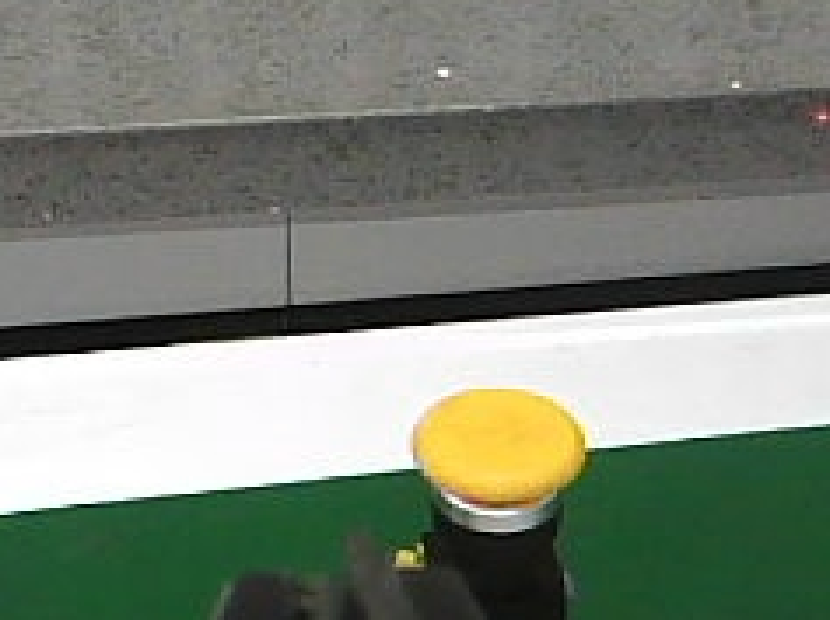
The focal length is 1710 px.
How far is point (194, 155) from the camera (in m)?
0.628
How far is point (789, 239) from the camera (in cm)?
69.2
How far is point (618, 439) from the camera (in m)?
0.613
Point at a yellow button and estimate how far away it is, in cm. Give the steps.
Position in the image: (488, 446)
Edges: (415, 448), (583, 448)
Size in pixels = 583 − 415 = 168 px
True size ≈ 3.5 cm
Distance from the camera = focal length × true size ÷ size in pixels = 1710 × 3.5 ÷ 168 = 35.6 cm
